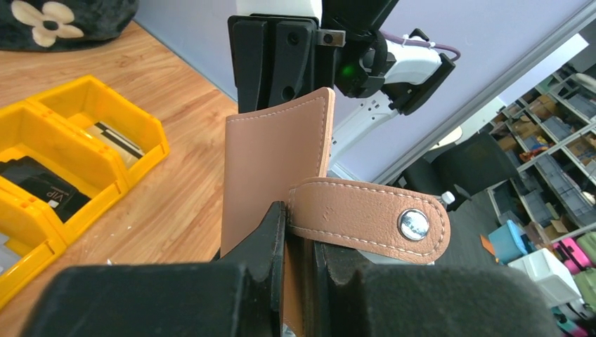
Measured from the camera, the farther of pixel <418, 36> and pixel <181, 190> is pixel <181, 190>.
Weighing pixel <301, 83> against pixel <460, 167> for camera distance, the nearer is pixel <301, 83>.
The range from the camera to pixel <483, 104> is 76.0 cm.
